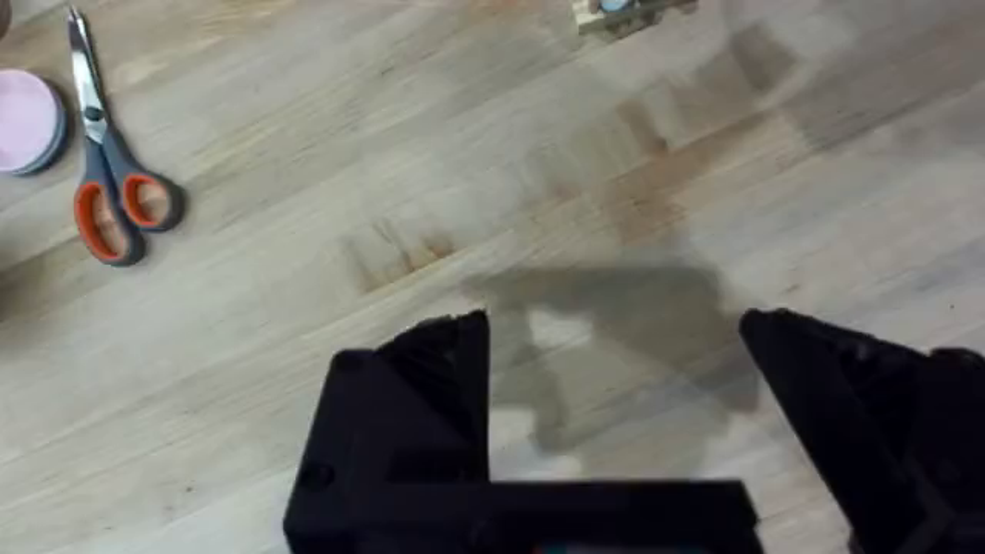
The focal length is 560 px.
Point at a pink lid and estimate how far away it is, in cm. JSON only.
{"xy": [23, 120], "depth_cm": 43.0}
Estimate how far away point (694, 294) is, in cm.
38.3
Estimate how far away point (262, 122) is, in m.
0.424
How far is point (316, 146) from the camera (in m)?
0.418
